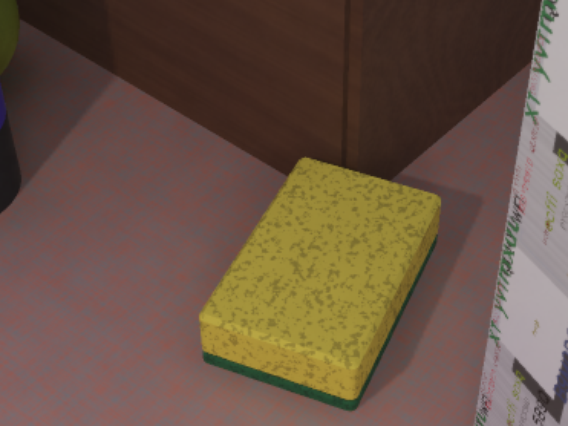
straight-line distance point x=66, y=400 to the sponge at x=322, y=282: 4.3 in
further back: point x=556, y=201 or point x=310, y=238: point x=310, y=238
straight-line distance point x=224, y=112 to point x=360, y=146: 3.1 in
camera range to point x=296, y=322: 17.7 in
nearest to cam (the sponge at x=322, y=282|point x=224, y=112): the sponge at x=322, y=282
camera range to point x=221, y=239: 20.5 in
